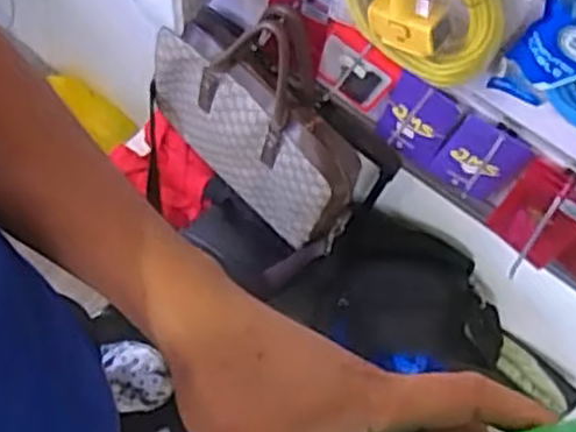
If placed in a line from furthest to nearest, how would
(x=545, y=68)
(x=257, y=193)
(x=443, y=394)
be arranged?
1. (x=257, y=193)
2. (x=545, y=68)
3. (x=443, y=394)

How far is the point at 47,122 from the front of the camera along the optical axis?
0.403m

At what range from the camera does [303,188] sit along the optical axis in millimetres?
1068

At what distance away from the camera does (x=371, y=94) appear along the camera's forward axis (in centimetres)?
99.9

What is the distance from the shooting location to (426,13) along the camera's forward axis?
2.495ft

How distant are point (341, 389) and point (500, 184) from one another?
69.6cm

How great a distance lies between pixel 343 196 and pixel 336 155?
0.232 feet

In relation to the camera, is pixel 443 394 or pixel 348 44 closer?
pixel 443 394

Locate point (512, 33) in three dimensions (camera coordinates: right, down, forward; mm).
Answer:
(213, -175, 739)

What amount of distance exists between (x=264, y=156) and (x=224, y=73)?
0.428ft

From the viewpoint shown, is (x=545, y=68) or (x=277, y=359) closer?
(x=277, y=359)

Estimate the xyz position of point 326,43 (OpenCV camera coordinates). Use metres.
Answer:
(0.048, -0.216, 0.960)

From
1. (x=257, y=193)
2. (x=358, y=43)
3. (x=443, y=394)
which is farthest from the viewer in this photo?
(x=257, y=193)

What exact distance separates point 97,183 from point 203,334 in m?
0.100

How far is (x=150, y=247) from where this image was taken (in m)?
0.363

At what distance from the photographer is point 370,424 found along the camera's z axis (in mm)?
333

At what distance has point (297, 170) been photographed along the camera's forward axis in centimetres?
104.3

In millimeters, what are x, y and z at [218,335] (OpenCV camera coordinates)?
(-30, 50, 341)

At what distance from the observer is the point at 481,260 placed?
48.58 inches

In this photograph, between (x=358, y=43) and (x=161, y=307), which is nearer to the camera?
(x=161, y=307)

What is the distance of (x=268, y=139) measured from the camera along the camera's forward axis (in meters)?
1.047

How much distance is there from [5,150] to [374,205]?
98.2 cm

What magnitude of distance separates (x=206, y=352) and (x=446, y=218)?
0.964m
